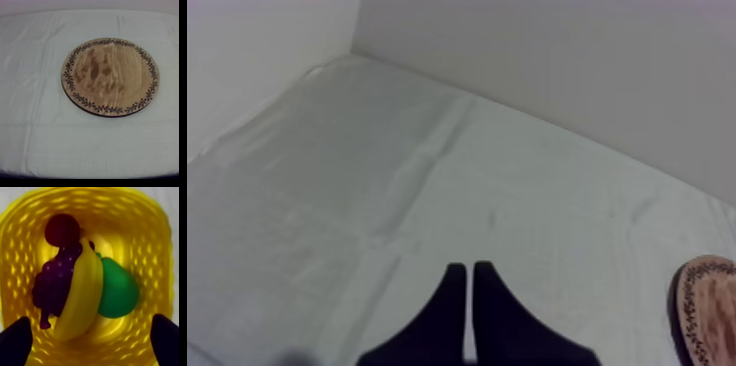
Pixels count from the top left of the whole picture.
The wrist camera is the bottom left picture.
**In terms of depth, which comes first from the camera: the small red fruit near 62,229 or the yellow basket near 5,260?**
yellow basket

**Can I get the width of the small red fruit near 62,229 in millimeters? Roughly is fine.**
46

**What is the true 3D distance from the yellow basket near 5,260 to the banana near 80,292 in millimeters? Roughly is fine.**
89

